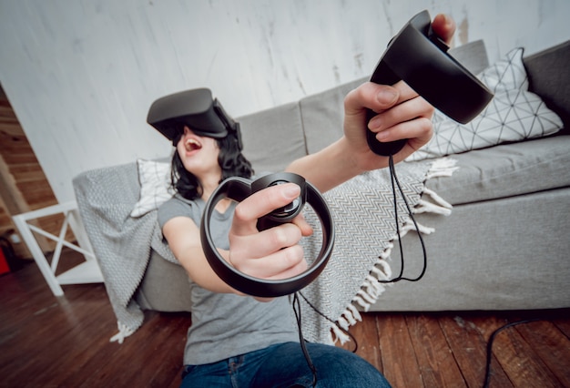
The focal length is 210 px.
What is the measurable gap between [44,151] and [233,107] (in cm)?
194

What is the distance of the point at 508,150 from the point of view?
680 mm

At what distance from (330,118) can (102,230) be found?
1271 mm

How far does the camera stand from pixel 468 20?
3.76ft

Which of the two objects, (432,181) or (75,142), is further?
(75,142)

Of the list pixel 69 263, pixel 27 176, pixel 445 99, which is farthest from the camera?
pixel 27 176

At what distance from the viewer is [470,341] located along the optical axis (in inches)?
25.7

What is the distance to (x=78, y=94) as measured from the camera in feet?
6.02

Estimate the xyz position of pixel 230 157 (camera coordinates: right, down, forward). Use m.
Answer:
(-0.18, -0.12, 0.71)

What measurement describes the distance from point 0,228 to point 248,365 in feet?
13.6

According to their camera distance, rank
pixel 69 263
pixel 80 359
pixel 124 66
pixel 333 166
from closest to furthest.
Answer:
pixel 333 166 < pixel 80 359 < pixel 124 66 < pixel 69 263

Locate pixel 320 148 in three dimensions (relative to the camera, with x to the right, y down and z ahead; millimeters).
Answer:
(208, -272, 1270)

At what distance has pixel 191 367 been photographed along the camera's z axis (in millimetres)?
521

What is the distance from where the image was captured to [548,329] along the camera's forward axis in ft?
2.08

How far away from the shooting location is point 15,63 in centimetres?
187

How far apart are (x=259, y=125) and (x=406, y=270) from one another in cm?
111

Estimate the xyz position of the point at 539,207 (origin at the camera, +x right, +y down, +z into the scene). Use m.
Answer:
(0.69, 0.04, 0.58)

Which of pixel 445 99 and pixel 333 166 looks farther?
pixel 333 166

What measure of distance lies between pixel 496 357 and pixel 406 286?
0.26 metres

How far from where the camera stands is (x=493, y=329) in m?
0.67

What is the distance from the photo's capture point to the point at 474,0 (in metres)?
1.11

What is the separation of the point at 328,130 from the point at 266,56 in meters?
0.68

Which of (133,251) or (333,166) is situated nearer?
(333,166)
